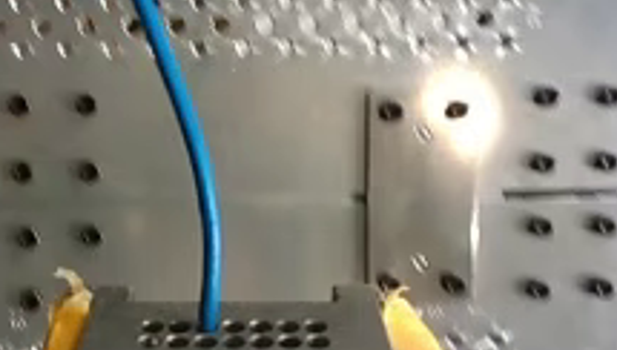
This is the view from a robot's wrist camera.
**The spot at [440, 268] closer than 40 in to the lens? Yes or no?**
yes

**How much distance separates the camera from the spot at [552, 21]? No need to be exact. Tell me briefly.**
The spot at [552, 21] is at a depth of 16 in.

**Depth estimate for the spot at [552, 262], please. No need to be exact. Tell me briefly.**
The distance from the camera to the spot at [552, 262] is 17 in.

